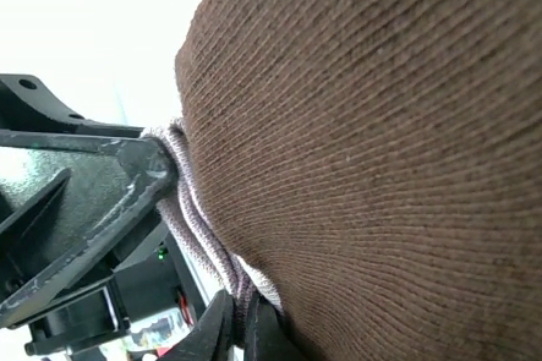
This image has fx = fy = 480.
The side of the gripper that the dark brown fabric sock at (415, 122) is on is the right.
